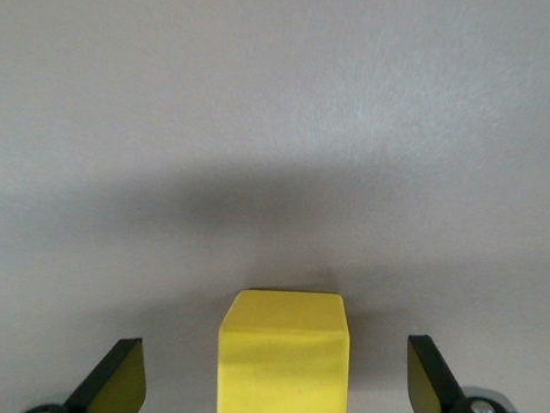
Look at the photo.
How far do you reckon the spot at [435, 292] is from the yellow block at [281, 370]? It comes to 8.5 cm.
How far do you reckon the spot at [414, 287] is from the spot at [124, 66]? It comes to 16.9 cm.
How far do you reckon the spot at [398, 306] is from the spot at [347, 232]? It comes to 4.3 cm.
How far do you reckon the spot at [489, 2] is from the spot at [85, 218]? It comes to 21.1 cm.
